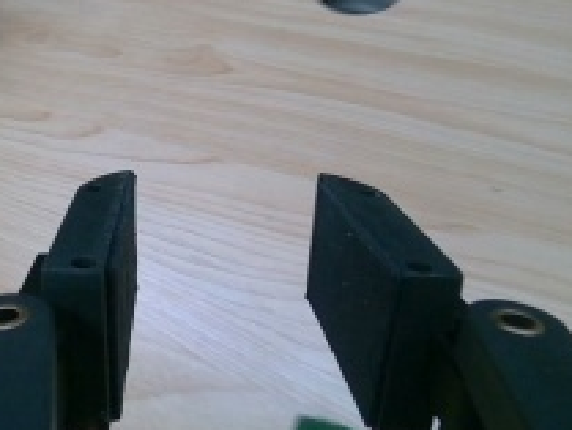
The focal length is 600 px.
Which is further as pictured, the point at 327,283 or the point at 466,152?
the point at 466,152

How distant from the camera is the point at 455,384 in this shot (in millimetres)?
78

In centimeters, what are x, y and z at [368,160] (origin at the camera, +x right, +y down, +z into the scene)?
(3.6, -2.5, 28.0)

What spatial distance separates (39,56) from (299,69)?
5.96 inches

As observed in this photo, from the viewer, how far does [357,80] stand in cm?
31.1

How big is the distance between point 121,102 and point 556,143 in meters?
0.205

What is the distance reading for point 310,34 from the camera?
0.334 metres

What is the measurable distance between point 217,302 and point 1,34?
0.235 m

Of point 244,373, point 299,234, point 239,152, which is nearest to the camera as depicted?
point 244,373

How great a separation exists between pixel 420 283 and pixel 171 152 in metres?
0.218

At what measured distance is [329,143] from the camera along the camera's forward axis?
0.935 feet

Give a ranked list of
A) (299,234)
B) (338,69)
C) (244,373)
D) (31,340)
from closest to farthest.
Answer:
(31,340) < (244,373) < (299,234) < (338,69)

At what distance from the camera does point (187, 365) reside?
218mm

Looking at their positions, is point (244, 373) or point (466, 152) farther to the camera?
point (466, 152)

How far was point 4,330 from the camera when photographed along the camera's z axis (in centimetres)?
6.4

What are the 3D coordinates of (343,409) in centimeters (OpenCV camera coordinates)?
(1.9, 6.6, 21.2)

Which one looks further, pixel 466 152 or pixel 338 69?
pixel 338 69

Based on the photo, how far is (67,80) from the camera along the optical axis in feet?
1.031

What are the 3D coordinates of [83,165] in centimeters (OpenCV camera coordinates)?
(-9.8, -2.4, 27.6)

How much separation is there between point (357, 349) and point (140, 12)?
1.029ft

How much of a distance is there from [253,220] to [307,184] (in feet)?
0.101

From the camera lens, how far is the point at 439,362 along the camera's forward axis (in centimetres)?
8.2

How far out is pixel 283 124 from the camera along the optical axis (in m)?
0.293
